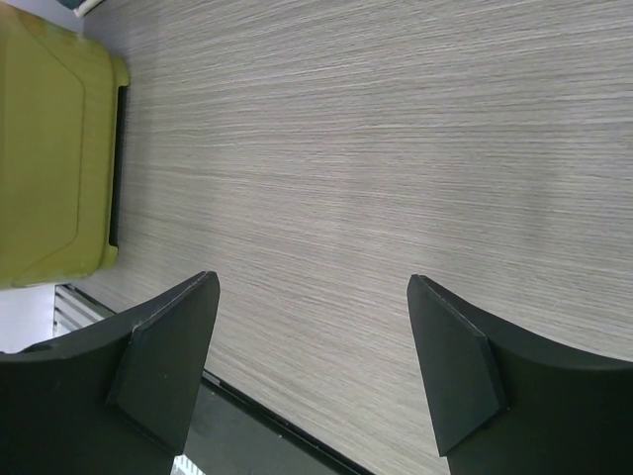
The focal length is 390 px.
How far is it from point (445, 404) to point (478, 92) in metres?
0.22

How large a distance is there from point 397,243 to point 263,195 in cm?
15.3

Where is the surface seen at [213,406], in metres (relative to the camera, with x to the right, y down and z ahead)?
(-0.121, 0.195, 0.443)

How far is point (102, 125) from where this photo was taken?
53.0 cm

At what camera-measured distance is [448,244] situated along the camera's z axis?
0.902 feet

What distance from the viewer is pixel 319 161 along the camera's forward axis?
13.55 inches

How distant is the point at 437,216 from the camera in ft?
0.92

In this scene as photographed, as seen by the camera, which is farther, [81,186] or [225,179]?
[81,186]

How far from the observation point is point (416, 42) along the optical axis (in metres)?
0.29

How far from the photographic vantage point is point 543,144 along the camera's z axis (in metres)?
0.24

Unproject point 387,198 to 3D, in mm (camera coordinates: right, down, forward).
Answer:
(54, -30, 304)

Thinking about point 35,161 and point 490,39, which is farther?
point 35,161

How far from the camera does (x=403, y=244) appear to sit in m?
0.30

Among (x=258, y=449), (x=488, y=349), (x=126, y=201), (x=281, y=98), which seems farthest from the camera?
(x=126, y=201)

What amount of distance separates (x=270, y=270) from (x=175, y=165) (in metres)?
0.20

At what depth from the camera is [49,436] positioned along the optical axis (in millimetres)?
62

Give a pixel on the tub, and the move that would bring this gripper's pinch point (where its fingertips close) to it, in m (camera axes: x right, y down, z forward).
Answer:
[50, 158], offset (-0.337, -0.117, 0.338)

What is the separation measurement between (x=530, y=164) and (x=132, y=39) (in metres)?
0.55
